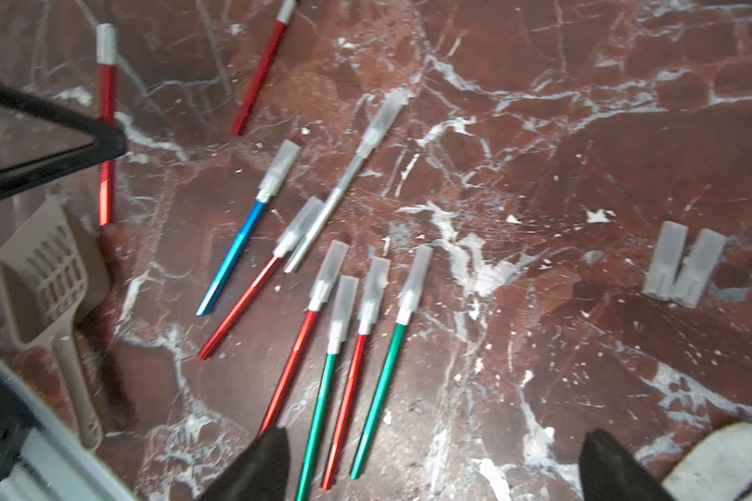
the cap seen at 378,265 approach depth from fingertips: 6 inches
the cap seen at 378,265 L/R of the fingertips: Left
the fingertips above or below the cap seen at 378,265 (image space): Below
